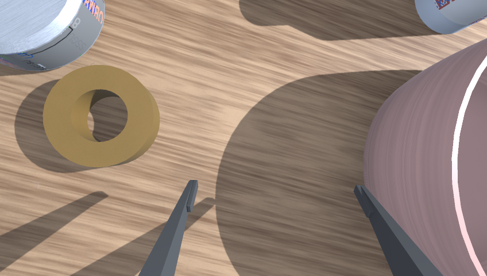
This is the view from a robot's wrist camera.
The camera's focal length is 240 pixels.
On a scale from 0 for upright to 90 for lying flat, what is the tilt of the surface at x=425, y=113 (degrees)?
1°
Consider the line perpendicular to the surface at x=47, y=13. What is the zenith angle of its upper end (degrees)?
0°
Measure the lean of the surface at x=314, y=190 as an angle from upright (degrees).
90°
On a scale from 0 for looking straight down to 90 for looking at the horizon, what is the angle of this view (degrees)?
9°
